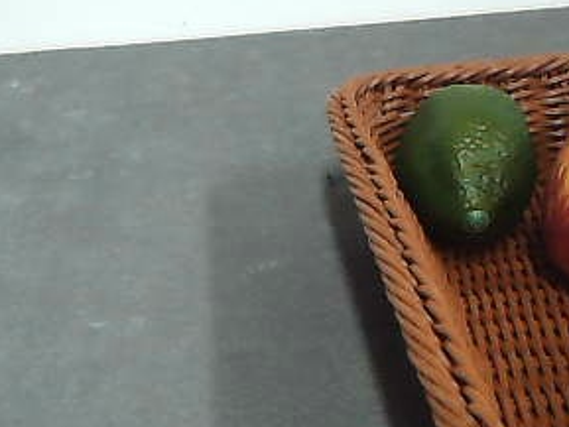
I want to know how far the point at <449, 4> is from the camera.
73.2cm
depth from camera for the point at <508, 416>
29.8cm
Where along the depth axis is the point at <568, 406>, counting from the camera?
30.1cm
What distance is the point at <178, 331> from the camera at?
36.2cm
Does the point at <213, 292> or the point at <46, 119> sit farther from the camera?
the point at <46, 119>
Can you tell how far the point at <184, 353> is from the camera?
34.9cm
